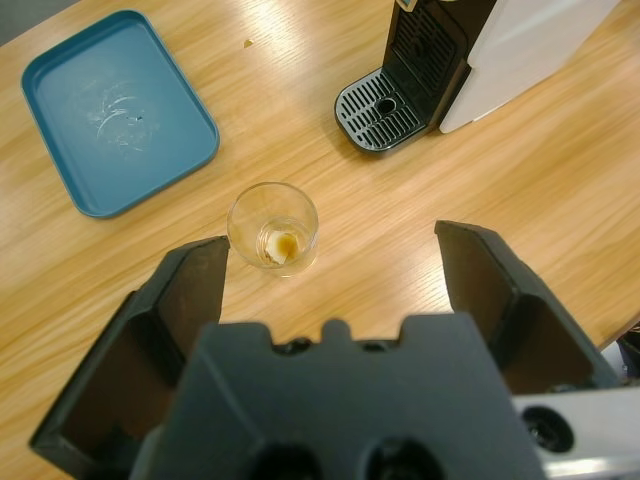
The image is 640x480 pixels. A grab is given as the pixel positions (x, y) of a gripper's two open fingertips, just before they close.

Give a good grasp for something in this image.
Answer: [[283, 253], [285, 282]]

